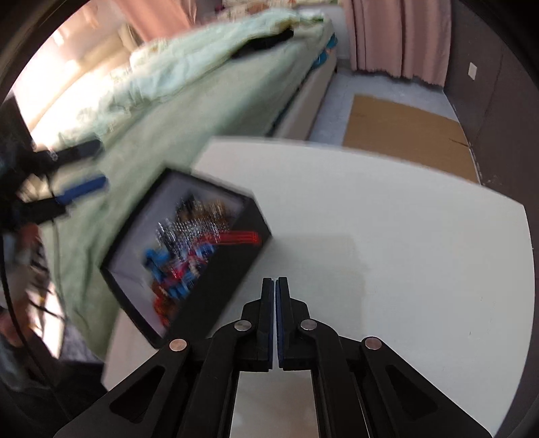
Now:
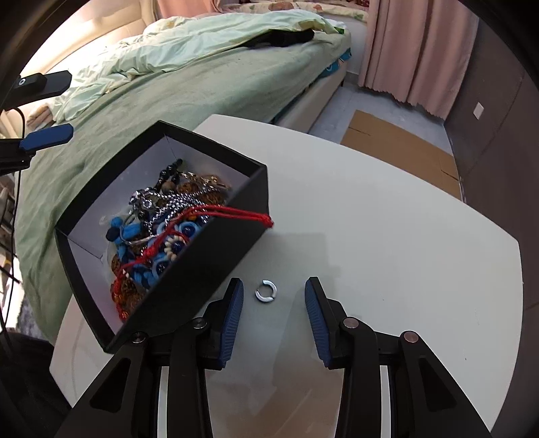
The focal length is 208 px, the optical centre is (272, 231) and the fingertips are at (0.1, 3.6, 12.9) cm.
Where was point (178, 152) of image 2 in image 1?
[187, 187]
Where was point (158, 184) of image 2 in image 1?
[175, 216]
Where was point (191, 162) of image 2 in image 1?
[200, 193]
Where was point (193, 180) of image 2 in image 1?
[204, 207]
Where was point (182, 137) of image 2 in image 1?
[186, 179]
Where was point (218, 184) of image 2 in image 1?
[224, 209]
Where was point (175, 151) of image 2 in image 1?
[185, 187]
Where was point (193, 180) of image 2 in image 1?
[203, 207]
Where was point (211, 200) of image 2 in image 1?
[221, 224]
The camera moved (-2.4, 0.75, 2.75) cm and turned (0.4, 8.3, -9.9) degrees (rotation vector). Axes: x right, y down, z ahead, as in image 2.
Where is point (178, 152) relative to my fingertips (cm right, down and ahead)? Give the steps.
Match in image 1: (187, 187)
Lens distortion: too large to triangulate
Estimated depth ≈ 15.7 cm
Right of the camera ≈ -8.1 cm
Down from the camera ≈ -6.8 cm
Offset = (right, down, depth) - fingertips = (-8.1, -6.8, 15.7) - (0.1, 3.6, 12.9) = (-8.2, -10.4, 2.8) cm
Would closing now pinch that exact spot? no
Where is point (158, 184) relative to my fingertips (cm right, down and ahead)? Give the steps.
Match in image 1: (175, 216)
Lens distortion: too large to triangulate
Estimated depth ≈ 14.1 cm
Right of the camera ≈ -8.9 cm
Down from the camera ≈ -3.7 cm
Offset = (right, down, depth) - fingertips = (-8.9, -3.7, 14.1) - (0.1, 3.6, 12.9) = (-9.0, -7.3, 1.2) cm
Would closing now pinch that exact spot? no
